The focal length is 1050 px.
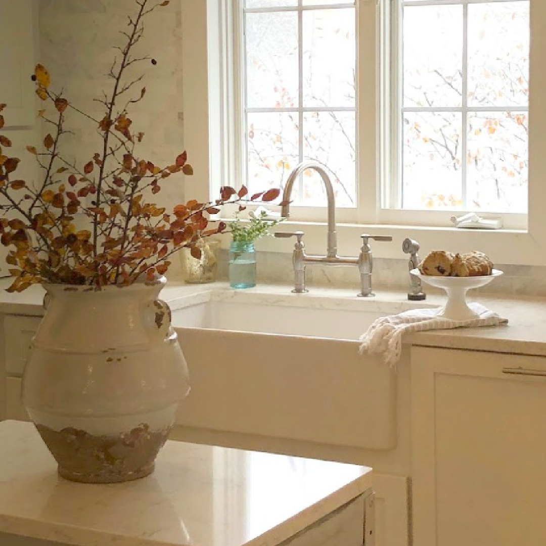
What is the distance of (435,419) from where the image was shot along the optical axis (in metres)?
2.68

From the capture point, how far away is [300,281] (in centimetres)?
341

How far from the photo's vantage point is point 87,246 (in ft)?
4.66

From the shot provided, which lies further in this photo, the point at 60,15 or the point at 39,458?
the point at 60,15

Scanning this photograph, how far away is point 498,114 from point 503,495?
126cm

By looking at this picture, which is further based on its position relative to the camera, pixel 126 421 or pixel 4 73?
pixel 4 73

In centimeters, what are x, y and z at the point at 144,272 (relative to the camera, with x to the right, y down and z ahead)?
(-18, 0, 149)

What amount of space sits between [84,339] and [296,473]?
1.19ft

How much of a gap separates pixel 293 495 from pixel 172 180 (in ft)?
8.01

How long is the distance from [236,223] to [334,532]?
2.12m

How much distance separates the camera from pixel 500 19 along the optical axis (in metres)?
3.27

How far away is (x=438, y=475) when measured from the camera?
106 inches

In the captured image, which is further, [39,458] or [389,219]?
[389,219]

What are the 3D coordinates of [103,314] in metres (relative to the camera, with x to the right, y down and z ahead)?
(-0.23, 0.06, 1.44)

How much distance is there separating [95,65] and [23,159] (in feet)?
1.43

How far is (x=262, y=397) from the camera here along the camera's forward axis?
2922 mm

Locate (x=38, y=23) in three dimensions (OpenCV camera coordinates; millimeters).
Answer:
(-878, -935, 3926)

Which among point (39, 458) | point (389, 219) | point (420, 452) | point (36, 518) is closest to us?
point (36, 518)

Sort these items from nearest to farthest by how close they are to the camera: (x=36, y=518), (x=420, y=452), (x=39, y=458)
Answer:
(x=36, y=518) < (x=39, y=458) < (x=420, y=452)

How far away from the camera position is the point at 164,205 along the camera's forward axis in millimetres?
3754

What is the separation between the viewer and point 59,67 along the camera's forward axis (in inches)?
154

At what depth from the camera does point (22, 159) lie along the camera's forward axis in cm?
387

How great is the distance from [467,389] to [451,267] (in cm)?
32
